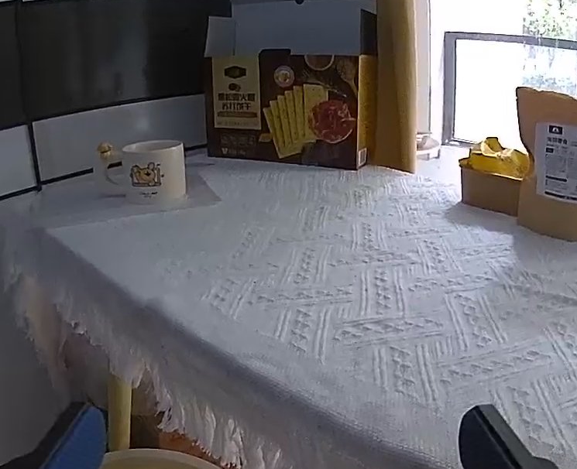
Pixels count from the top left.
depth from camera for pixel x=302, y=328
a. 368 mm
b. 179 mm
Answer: a.
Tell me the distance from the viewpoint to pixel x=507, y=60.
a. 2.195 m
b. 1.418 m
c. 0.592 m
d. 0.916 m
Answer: a.
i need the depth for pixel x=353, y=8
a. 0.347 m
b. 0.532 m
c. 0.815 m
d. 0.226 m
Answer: c.
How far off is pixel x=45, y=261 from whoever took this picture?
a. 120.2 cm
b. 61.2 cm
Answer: b.
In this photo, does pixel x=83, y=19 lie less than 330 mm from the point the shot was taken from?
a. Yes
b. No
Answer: b.
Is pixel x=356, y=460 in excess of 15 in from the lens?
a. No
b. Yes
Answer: a.
